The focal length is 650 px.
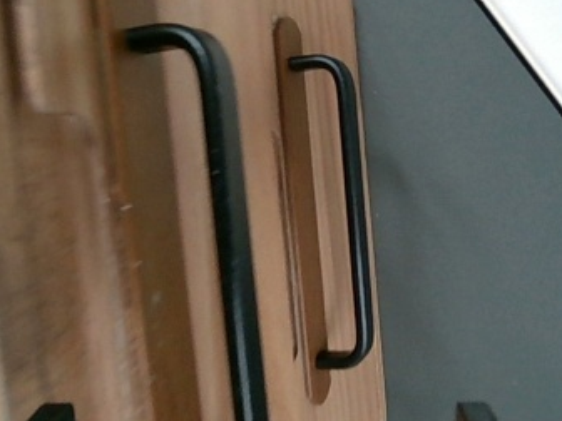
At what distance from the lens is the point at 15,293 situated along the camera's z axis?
6.33 inches

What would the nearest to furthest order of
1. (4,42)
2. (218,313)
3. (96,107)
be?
1. (4,42)
2. (96,107)
3. (218,313)

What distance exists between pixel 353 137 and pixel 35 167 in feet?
0.70

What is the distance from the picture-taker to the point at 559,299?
42.6 cm

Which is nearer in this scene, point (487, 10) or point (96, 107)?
point (96, 107)

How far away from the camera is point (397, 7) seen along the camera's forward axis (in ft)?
1.44

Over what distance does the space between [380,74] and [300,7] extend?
11.7 cm

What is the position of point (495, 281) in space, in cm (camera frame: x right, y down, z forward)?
(14.8, 4.9, 44.1)

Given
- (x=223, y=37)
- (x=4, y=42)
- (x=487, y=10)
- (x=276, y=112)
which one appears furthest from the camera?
(x=487, y=10)

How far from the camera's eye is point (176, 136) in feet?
0.73

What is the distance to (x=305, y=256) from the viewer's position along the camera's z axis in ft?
1.13

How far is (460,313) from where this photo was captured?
17.89 inches

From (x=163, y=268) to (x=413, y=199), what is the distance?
28.0 cm

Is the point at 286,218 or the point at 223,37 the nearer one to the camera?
the point at 223,37

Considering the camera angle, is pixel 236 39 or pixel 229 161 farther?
pixel 236 39

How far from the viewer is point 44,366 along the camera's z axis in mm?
168

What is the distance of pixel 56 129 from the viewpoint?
172 millimetres

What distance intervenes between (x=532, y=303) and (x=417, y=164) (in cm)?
12.3

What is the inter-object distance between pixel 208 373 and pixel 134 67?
0.361 ft

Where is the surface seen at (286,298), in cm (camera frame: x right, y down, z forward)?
(0.3, 4.3, 32.2)

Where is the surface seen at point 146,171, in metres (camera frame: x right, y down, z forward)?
(-0.043, -0.013, 0.206)

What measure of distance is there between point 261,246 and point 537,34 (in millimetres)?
243

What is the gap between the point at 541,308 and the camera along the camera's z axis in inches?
16.99
